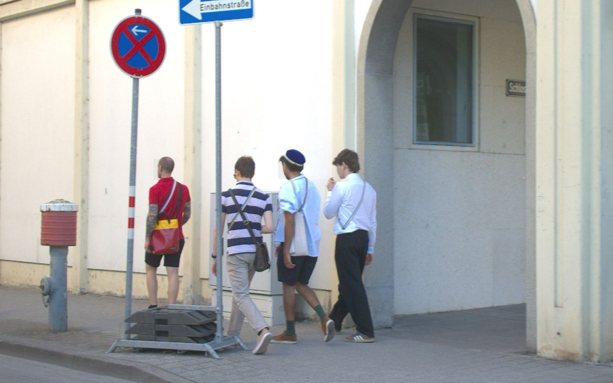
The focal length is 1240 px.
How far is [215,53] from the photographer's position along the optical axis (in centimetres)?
1491

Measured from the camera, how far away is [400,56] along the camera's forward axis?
1273cm

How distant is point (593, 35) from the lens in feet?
33.7

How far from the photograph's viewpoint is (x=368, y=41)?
12697 mm

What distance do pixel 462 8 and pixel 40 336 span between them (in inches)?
233

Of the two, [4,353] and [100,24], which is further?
[100,24]

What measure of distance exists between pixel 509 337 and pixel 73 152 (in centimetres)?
789

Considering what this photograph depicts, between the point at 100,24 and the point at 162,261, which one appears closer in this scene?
the point at 162,261

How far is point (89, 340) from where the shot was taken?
489 inches

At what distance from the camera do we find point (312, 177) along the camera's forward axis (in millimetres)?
11548

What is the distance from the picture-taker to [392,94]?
499 inches

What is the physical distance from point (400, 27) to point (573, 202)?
3.11 metres

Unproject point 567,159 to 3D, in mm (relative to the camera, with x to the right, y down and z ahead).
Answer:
(2202, -271, 10476)

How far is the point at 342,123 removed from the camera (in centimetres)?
1290

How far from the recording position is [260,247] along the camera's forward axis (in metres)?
11.3

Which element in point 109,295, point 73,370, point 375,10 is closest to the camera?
point 73,370

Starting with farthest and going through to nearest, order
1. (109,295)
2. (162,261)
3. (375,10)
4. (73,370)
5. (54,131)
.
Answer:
1. (54,131)
2. (109,295)
3. (162,261)
4. (375,10)
5. (73,370)

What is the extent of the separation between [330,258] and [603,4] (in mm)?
3352

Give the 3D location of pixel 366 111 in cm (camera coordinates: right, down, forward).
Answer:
(62, -82, 1267)

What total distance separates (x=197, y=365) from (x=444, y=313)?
13.5ft

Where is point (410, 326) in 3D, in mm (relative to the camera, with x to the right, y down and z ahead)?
(1081, 1386, 12848)

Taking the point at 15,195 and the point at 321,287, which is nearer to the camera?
the point at 321,287

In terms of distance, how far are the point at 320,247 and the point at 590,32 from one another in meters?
3.10
